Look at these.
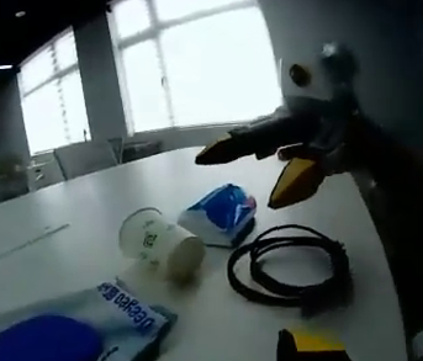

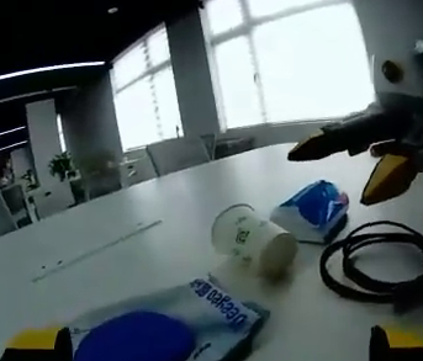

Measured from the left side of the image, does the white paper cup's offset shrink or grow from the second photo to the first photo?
shrink
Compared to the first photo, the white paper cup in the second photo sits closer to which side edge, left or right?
right
